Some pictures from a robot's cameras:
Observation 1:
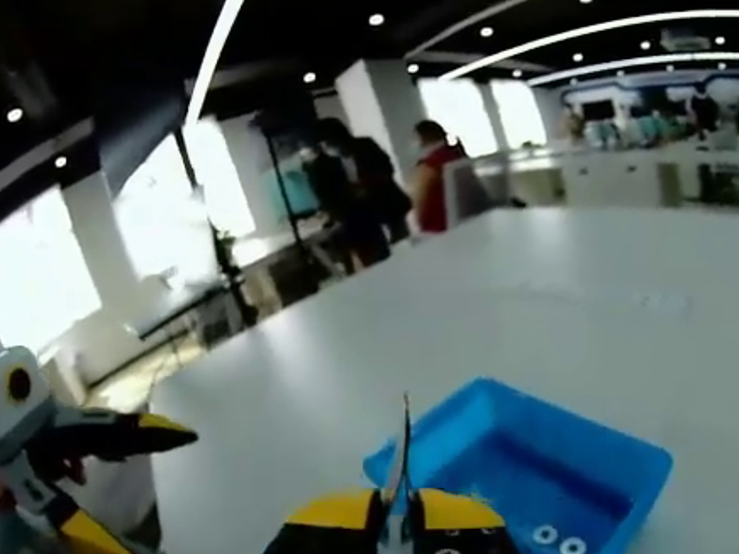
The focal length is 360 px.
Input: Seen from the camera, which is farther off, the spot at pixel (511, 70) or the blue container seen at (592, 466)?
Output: The spot at pixel (511, 70).
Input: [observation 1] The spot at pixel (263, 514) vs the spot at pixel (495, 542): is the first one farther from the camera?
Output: Yes.
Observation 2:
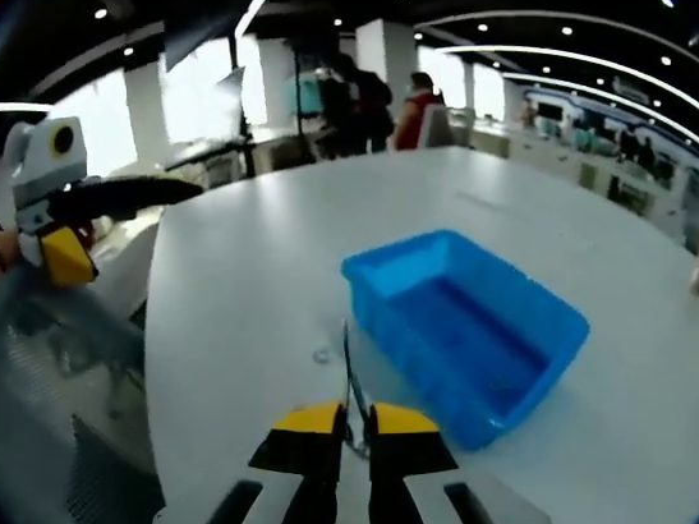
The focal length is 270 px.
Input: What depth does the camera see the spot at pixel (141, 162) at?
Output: Around 291.1 centimetres.
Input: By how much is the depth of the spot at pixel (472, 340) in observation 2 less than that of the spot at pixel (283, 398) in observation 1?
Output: 24.1 centimetres.
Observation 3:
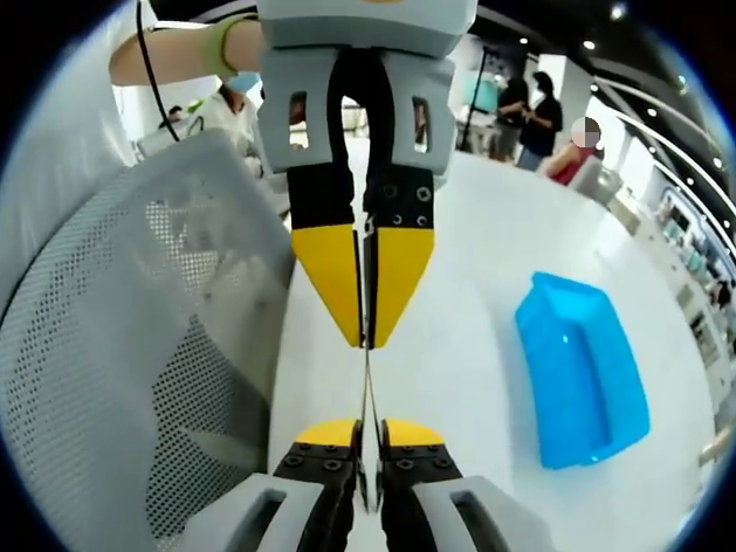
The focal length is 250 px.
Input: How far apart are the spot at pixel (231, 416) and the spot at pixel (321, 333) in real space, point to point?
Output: Around 9.9 centimetres.
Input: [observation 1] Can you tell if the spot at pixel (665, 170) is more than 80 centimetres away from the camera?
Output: Yes.
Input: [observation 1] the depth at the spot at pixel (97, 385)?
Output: Around 325.8 centimetres.
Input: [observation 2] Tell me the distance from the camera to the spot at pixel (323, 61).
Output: Around 150.5 centimetres.
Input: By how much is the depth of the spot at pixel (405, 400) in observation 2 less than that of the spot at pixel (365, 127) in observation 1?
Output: 385.9 centimetres.
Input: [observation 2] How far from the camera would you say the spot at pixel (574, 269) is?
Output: Around 28.0 centimetres.
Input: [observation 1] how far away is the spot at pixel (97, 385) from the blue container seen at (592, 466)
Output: Around 474.6 centimetres.
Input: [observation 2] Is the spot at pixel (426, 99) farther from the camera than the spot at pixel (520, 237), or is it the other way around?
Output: The spot at pixel (426, 99).
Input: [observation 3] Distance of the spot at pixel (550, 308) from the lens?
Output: Around 15.7 centimetres.
